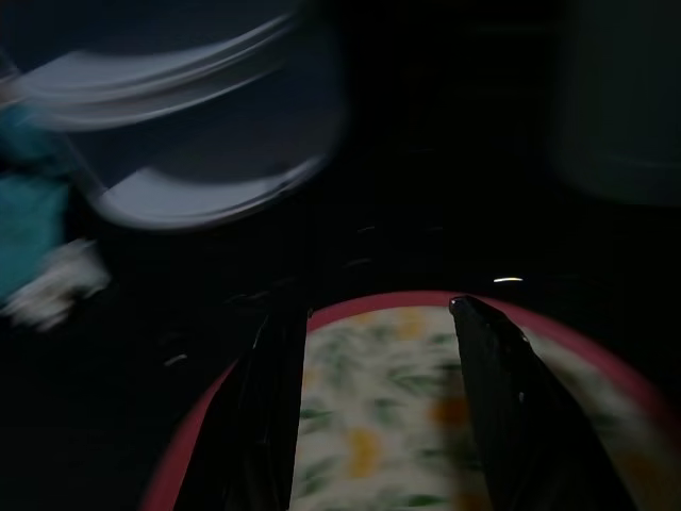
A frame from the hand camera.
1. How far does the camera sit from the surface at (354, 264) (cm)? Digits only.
26.9
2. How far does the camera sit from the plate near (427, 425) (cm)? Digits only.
19.3
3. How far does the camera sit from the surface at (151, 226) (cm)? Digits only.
32.9
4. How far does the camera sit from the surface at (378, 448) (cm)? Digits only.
19.1
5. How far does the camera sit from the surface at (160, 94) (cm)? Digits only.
26.3
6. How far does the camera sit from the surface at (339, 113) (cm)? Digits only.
33.7
